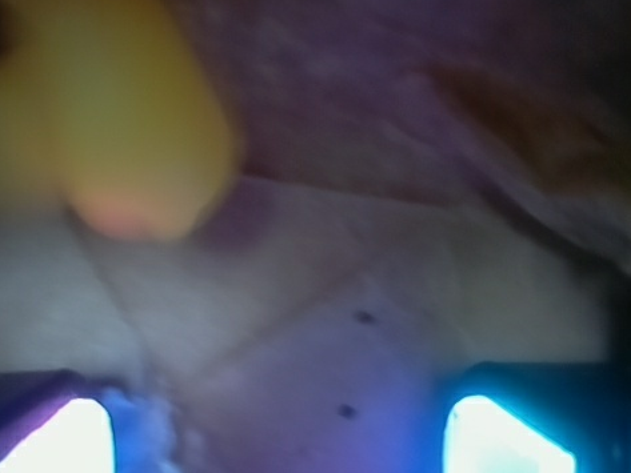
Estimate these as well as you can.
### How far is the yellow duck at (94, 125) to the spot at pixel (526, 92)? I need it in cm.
About 7.1 centimeters.

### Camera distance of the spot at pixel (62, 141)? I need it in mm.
About 70 millimeters.

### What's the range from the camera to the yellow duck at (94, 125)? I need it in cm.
About 7.0 centimeters.

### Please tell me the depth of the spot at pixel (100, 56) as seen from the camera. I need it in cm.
About 7.0 centimeters.

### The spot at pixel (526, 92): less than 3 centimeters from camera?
No.

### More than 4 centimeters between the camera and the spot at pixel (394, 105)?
Yes.

